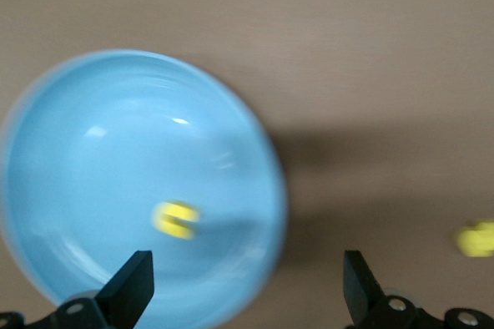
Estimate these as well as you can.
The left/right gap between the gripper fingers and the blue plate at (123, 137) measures 0.093m to the left.
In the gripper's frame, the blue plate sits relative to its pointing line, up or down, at 0.055m up.
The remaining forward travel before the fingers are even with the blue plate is 0.067m.
